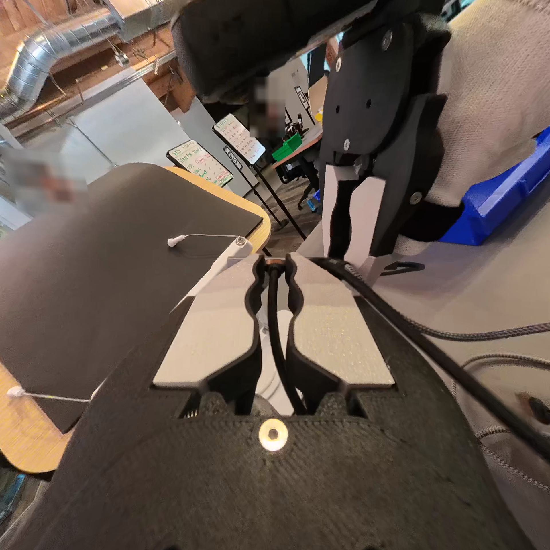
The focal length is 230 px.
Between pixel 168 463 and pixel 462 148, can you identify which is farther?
pixel 462 148

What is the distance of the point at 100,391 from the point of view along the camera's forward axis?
0.061m

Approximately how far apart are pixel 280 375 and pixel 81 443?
0.219ft

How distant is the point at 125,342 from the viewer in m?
0.226

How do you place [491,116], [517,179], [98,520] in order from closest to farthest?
[98,520], [491,116], [517,179]

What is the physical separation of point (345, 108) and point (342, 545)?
162 millimetres

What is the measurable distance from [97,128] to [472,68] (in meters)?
4.953

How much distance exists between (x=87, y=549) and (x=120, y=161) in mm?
4822

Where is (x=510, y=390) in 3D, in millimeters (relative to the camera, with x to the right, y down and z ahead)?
(179, 87, 175)

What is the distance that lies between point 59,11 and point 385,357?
4.857m

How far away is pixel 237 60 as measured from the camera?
83mm

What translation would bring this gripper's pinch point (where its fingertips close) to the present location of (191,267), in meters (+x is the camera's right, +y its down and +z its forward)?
(-0.098, 0.002, 0.126)

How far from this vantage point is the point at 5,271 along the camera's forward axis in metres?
0.280

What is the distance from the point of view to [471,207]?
0.239 metres

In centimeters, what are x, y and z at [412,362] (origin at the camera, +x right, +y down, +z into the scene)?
(4.1, 2.6, 6.8)

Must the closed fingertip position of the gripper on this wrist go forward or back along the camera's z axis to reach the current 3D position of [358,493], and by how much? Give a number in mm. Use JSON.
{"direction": "back", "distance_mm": 101}

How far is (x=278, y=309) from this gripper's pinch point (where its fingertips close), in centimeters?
29.3

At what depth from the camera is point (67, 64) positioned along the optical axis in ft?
9.091

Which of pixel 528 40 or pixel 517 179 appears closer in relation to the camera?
pixel 528 40

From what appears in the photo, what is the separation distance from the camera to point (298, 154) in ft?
7.553

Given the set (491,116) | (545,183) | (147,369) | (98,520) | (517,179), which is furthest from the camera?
(545,183)

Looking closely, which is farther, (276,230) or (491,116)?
(276,230)

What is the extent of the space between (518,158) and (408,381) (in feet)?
0.462

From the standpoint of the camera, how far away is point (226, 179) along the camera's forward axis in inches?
55.38

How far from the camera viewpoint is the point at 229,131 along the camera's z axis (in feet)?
4.846

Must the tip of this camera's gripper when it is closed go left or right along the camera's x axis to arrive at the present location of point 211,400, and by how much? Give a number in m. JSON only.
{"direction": "left", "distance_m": 0.016}

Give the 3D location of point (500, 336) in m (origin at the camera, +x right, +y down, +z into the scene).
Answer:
(0.194, 0.053, 0.199)
